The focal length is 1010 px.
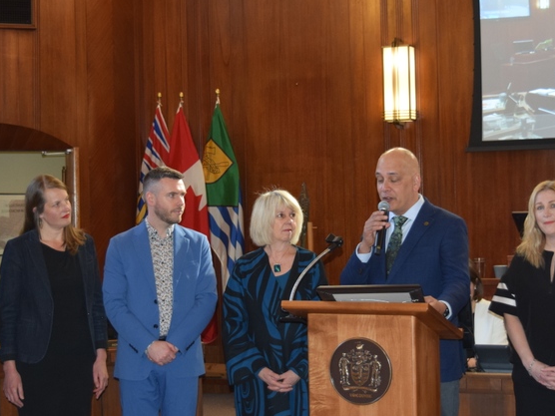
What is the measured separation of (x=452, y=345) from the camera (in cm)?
383

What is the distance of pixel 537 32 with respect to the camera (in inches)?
315

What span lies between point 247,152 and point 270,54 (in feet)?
2.83

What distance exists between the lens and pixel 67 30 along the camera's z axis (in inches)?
324

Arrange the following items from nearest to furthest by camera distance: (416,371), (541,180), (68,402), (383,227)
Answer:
(416,371) < (383,227) < (68,402) < (541,180)

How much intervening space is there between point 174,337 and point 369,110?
182 inches

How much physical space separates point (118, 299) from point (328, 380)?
139cm

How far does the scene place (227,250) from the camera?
27.1 ft

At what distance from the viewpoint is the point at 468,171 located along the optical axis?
8.21m

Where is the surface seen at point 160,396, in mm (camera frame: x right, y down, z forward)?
(-486, 781, 4189)

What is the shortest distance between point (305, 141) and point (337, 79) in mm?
587

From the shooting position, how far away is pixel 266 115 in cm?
863

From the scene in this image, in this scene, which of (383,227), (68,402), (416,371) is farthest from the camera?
(68,402)

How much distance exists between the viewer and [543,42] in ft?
26.2

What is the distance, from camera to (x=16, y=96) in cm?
805

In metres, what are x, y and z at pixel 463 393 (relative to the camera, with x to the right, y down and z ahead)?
(0.81, 0.81, 4.41)

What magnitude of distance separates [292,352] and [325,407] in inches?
34.3

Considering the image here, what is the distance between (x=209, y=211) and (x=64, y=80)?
5.25 ft

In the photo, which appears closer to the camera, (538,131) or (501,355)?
(501,355)

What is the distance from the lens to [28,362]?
4.13 meters

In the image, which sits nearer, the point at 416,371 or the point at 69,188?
the point at 416,371

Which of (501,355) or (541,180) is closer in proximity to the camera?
(501,355)

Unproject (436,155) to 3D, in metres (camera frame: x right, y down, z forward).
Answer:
(1.31, -0.44, 8.28)
